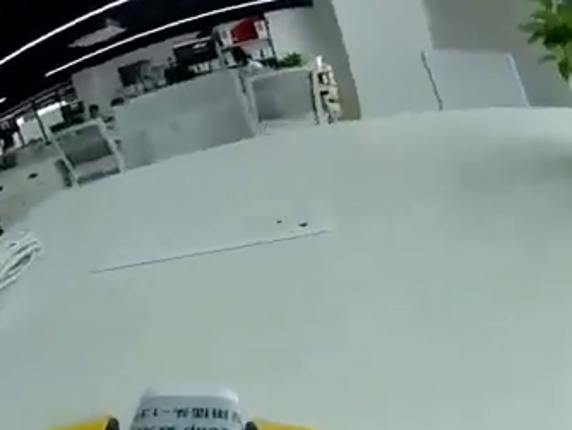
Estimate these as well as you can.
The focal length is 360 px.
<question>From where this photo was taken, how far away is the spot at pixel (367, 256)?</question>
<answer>326 millimetres</answer>
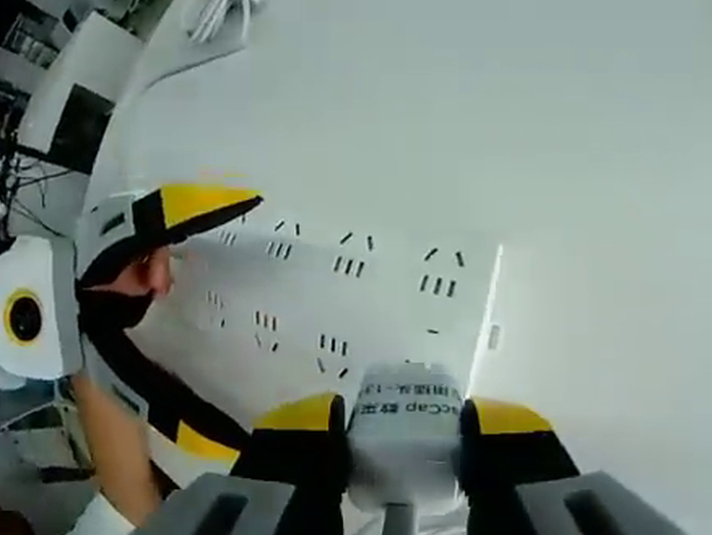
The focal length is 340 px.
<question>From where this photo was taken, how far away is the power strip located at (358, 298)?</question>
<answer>167 millimetres</answer>
